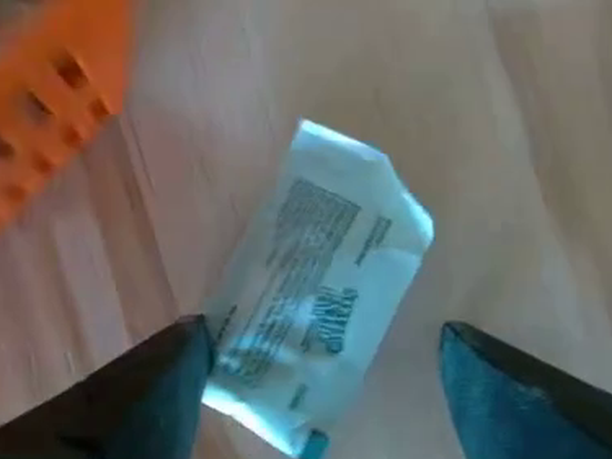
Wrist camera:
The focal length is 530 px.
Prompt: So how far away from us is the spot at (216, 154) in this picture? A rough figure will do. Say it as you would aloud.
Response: one hundred millimetres

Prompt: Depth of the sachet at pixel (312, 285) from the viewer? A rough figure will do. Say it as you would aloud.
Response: ninety-eight millimetres

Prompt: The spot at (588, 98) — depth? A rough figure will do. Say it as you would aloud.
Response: one hundred eight millimetres

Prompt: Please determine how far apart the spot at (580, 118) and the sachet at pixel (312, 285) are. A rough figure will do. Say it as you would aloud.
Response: sixty-two millimetres

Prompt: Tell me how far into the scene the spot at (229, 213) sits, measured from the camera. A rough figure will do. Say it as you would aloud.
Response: ninety-nine millimetres

